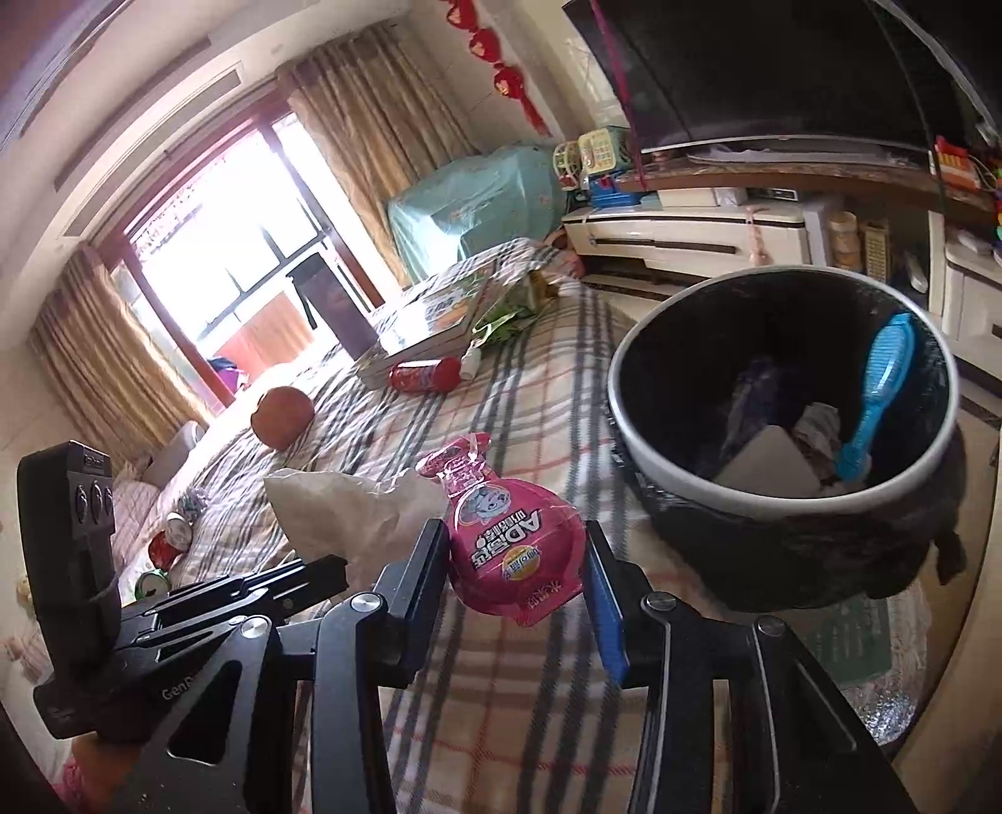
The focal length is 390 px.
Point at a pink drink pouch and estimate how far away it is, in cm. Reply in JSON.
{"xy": [516, 558], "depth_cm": 10.4}
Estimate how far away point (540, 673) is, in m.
0.131
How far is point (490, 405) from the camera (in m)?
0.286
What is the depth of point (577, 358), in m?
0.272
